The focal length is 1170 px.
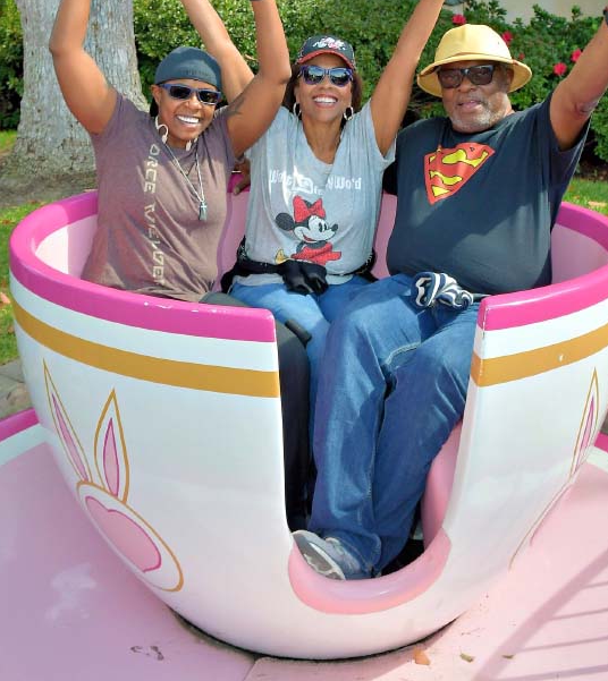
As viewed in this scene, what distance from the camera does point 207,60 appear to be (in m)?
3.48

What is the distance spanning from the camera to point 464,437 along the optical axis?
2.59 meters

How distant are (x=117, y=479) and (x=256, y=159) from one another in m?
1.38

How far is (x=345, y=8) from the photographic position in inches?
337

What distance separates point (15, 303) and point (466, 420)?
1.20m

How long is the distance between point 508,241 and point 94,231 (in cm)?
126

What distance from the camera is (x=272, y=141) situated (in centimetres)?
369

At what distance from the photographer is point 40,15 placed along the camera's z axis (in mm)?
7266

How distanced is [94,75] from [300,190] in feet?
2.37

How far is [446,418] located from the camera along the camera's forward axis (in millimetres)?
2838

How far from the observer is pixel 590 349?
270 centimetres

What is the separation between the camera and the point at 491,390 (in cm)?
252

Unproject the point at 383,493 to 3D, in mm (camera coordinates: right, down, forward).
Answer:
(199, 380, 2935)

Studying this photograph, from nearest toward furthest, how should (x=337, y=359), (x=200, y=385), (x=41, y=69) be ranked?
(x=200, y=385) < (x=337, y=359) < (x=41, y=69)

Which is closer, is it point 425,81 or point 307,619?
point 307,619

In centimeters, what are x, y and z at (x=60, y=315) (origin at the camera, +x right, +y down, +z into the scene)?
(-55, -6, 264)

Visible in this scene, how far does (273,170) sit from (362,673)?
1560 millimetres

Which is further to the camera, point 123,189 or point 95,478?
point 123,189

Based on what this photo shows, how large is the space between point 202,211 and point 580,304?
1.29m

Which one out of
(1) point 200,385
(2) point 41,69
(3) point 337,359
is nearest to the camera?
(1) point 200,385

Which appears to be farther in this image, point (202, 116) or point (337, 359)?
point (202, 116)

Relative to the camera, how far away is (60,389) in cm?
273

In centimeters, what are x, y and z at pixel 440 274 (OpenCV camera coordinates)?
(38, -18, 327)
